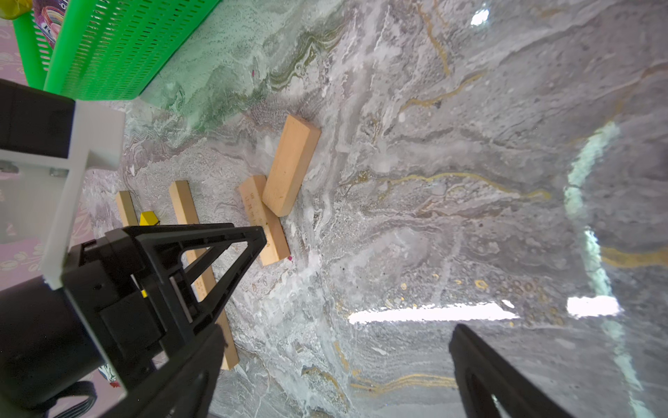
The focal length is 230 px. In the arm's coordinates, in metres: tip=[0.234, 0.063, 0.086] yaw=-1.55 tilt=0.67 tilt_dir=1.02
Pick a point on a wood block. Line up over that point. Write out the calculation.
Wood block: pixel (300, 135)
Going straight down, the gripper lands at: (398, 272)
Error right in the picture ≈ -0.071 m
Error up in the picture ≈ 0.087 m
Picture right, in the arm's axes = (cos(yaw), sin(yaw)) = (cos(-1.55), sin(-1.55)) = (0.021, -1.000)
Picture up, in the arm's axes = (-sin(yaw), cos(yaw)) = (1.000, 0.021)
Move = error right · picture right + error up · picture up = -0.071 · (0.021, -1.000) + 0.087 · (1.000, 0.021) = (0.086, 0.073) m
Goal = tip + move = (0.234, 0.063) + (0.086, 0.073) = (0.320, 0.136) m
Length of the move = √(0.086² + 0.073²) = 0.113 m
Lined up already (within 0.02 m)? 0.113 ≥ 0.02, so no
